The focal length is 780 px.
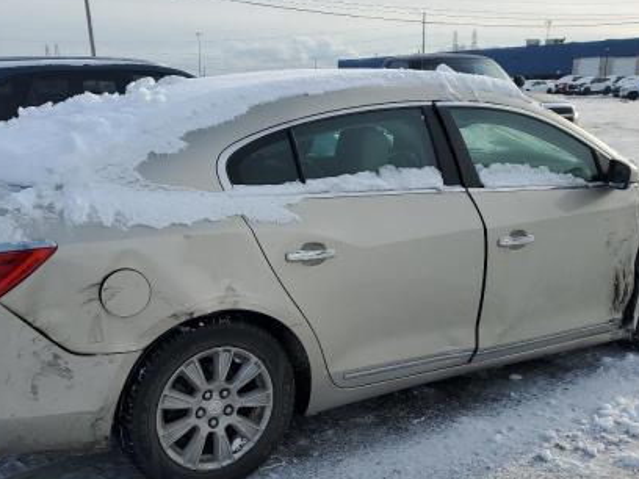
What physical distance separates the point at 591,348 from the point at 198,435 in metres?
2.73

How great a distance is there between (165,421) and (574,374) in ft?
7.91

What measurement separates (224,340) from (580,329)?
2.04m

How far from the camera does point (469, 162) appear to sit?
3.72m

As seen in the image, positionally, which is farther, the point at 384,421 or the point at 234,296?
the point at 384,421

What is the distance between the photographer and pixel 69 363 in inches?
107

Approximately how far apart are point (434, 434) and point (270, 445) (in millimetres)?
851

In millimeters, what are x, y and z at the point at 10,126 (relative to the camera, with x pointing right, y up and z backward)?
(-1472, 540, -3687)

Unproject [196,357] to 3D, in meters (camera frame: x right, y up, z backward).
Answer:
(-0.47, -0.45, -2.93)

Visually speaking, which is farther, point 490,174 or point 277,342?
point 490,174

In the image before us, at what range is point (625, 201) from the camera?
4175 millimetres

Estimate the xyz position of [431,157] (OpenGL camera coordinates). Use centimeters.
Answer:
(51, 37, -364)

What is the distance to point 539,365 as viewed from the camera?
447 cm

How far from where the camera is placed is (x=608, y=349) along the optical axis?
4.66 metres

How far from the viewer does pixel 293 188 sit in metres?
3.20

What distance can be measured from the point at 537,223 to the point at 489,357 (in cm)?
68

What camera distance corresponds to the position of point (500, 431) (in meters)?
3.63

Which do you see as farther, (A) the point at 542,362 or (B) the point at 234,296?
(A) the point at 542,362

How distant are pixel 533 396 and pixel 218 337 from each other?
1871mm

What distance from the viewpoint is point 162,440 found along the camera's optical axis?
9.59 ft

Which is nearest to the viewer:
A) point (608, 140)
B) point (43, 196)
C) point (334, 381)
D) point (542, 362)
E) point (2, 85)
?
point (43, 196)

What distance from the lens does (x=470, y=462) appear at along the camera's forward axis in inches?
132

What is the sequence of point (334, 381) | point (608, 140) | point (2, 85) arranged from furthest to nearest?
point (608, 140) → point (2, 85) → point (334, 381)
